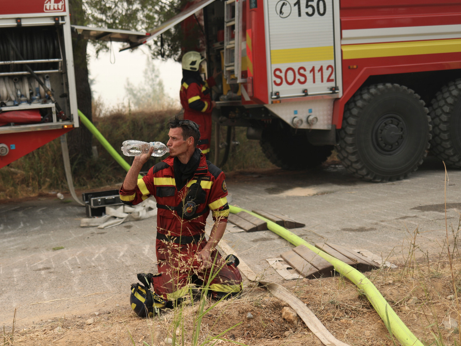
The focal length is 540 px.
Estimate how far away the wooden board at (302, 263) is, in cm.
434.0
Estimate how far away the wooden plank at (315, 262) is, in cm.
417.6
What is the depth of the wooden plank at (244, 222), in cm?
587.5
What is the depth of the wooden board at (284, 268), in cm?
439.1
